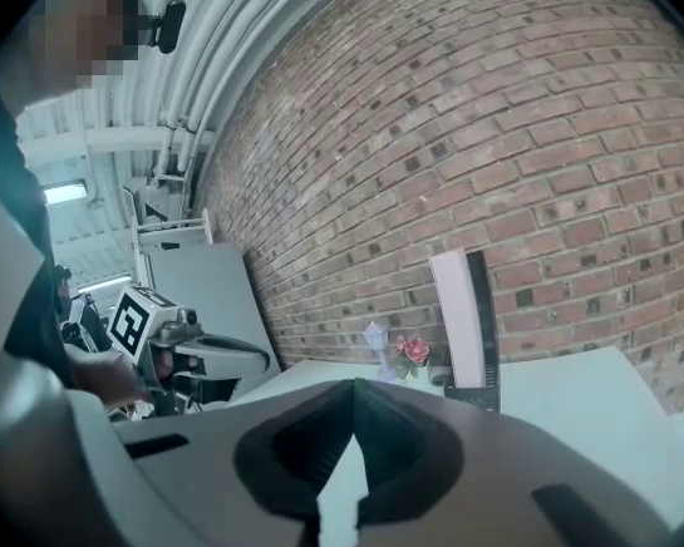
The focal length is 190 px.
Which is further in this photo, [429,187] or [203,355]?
[429,187]

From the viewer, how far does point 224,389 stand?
19.3cm

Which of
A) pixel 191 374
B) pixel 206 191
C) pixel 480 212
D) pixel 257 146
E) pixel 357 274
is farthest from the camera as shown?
pixel 206 191

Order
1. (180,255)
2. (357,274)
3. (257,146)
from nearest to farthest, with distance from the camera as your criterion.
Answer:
1. (357,274)
2. (180,255)
3. (257,146)

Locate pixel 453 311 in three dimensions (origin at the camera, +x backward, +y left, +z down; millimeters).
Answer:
(-230, -152, 51)

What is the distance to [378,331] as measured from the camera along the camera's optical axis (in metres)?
0.527

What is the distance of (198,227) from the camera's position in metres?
1.369

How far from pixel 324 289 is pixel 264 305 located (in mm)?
585

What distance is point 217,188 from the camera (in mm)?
1370

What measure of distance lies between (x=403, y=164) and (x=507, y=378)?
0.612 m

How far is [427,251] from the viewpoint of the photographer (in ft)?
1.570

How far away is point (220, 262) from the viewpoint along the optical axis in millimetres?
951

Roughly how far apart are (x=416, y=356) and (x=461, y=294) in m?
0.259

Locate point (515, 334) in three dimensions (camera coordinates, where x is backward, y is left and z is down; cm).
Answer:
(-35.3, -43.4, 14.7)

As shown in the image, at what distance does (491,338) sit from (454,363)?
26.4cm

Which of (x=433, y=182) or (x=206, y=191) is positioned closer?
(x=433, y=182)

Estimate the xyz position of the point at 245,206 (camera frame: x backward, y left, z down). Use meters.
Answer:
(-1.077, 0.590, -0.414)

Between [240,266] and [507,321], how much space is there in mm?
1221

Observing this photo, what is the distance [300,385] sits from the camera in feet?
2.229

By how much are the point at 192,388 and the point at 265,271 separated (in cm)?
91.2

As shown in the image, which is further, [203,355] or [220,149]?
[220,149]

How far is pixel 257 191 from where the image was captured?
0.961 meters

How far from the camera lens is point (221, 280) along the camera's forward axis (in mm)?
934
